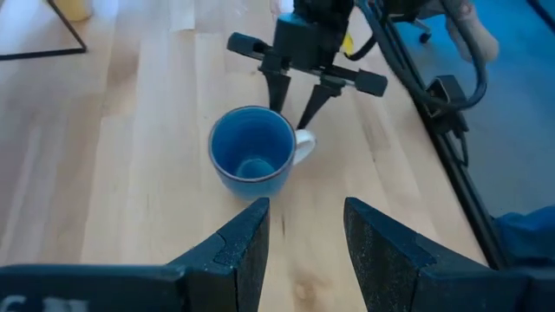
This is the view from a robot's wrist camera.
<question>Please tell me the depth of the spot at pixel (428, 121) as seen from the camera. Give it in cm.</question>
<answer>40.8 cm, roughly.</answer>
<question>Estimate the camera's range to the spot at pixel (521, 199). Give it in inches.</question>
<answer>Roughly 47.6 in from the viewpoint.</answer>
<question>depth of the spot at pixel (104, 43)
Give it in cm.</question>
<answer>I'd estimate 47.4 cm.</answer>
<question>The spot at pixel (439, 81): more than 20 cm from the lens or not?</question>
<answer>Yes.</answer>
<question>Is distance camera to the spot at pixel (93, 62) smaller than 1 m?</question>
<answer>Yes.</answer>
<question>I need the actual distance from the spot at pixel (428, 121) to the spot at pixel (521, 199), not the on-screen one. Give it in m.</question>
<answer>About 1.182 m apart.</answer>
